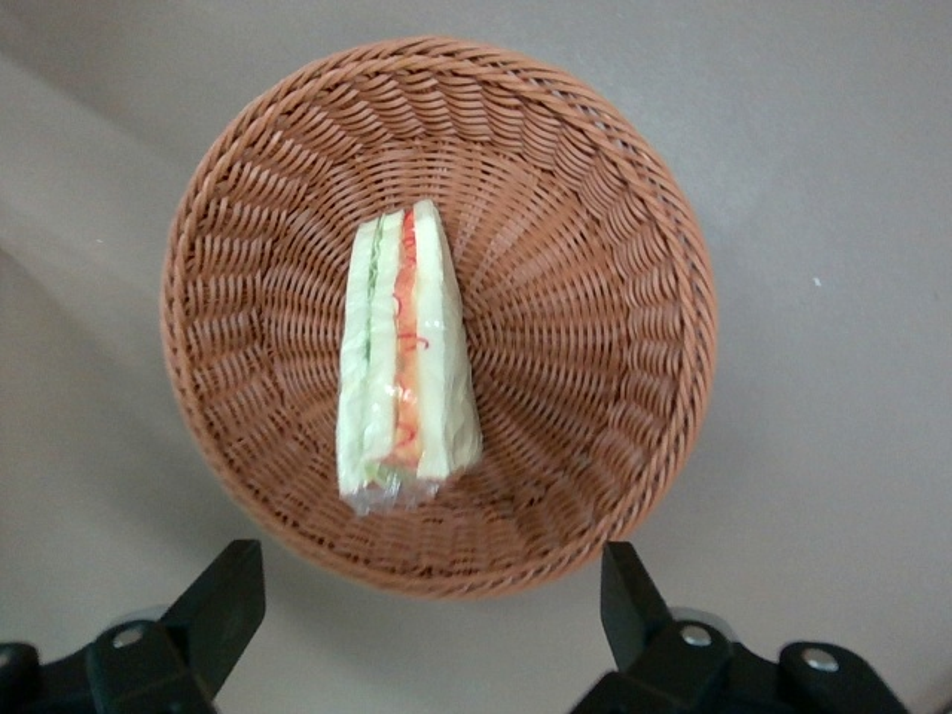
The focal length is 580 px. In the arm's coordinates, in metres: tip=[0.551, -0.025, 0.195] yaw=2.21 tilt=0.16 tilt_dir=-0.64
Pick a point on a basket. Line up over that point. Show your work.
Basket: at (580, 256)
Where the gripper would land: (504, 389)
Gap right in the picture ≈ 0.042 m
Gap up in the picture ≈ 0.076 m
Picture right, in the arm's axes = (cos(yaw), sin(yaw)) = (cos(2.21), sin(2.21)) = (-0.597, 0.803)
Picture up, in the arm's axes = (-sin(yaw), cos(yaw)) = (-0.803, -0.597)
Move = gap right × picture right + gap up × picture up = 0.042 × (-0.597, 0.803) + 0.076 × (-0.803, -0.597) = (-0.086, -0.012) m
New position = tip + move = (0.551, -0.025) + (-0.086, -0.012) = (0.465, -0.037) m
Length of the move = √((-0.086)² + (-0.012)²) = 0.087 m
Lined up before the move (within 0.02 m)? 0.087 ≥ 0.02, so no
